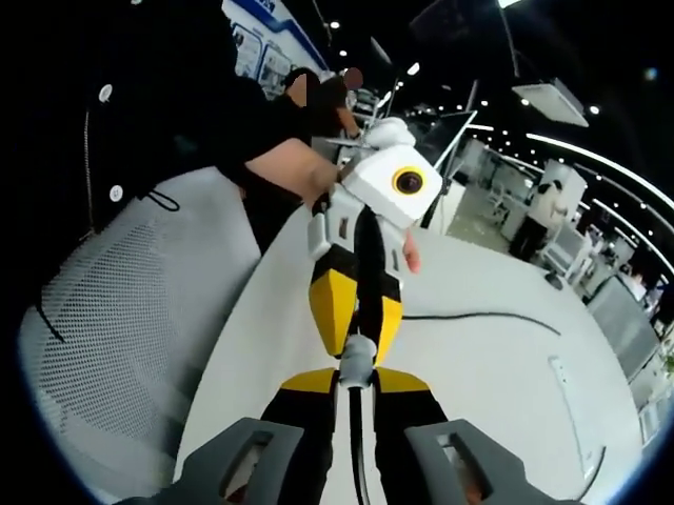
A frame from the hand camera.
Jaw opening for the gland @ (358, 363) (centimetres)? Close to 1.7 cm.
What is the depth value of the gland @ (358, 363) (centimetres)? It's 10.8 cm away.
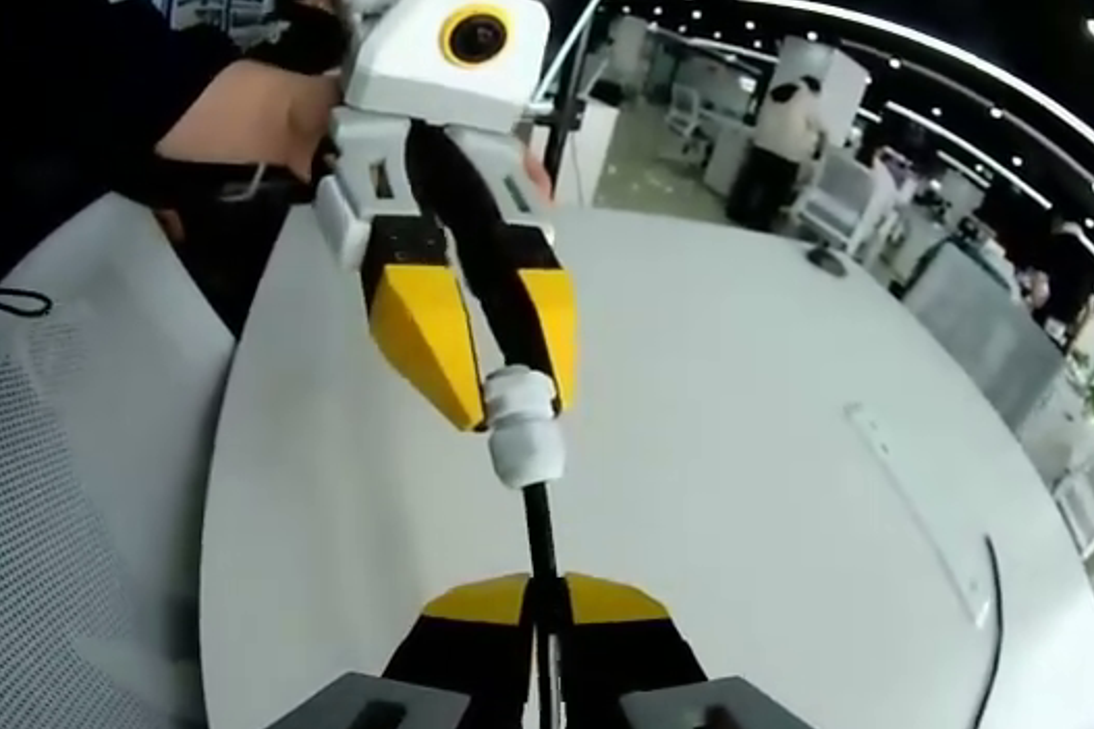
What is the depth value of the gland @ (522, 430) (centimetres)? It's 10.9 cm away.
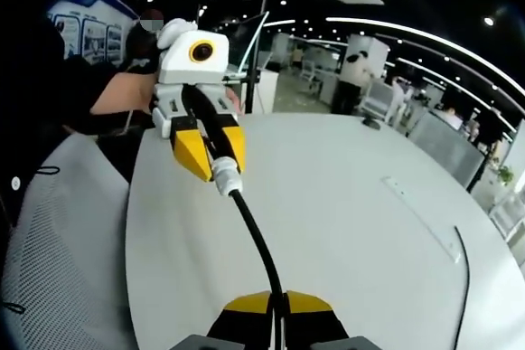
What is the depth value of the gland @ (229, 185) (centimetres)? It's 13.6 cm away.
